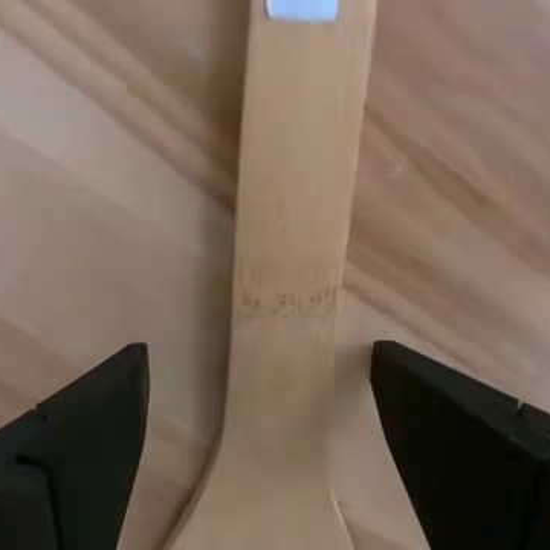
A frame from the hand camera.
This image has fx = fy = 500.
**Check the distance from my fingertips to the wooden spatula seen at 265,509.
[1] 40 mm
[2] 69 mm**
1

